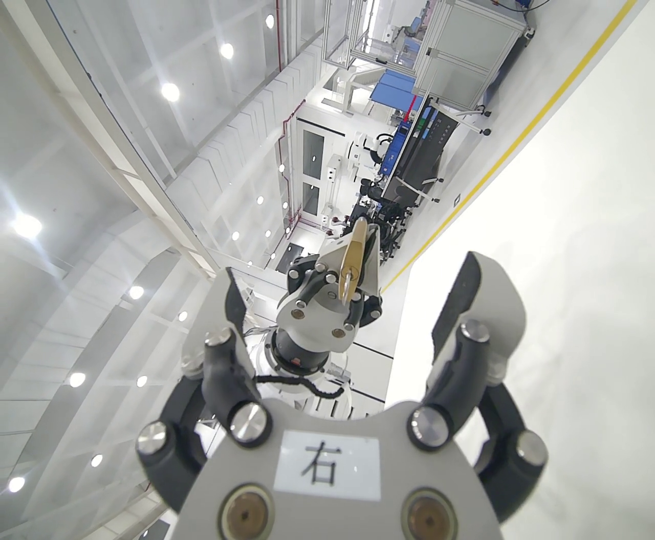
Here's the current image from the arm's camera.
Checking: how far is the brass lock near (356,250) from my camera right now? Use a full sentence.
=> Seen from the camera, the brass lock near (356,250) lies at a depth of 207 mm.
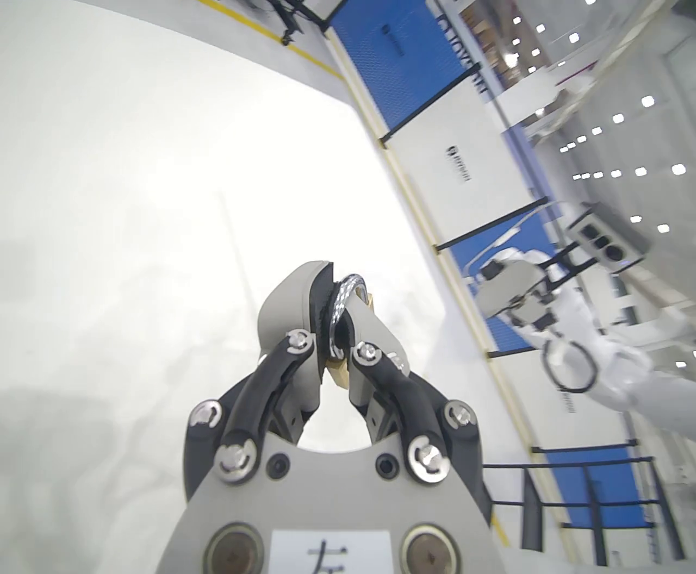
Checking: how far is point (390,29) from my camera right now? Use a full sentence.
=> Seen from the camera, point (390,29) lies at a depth of 2566 mm.
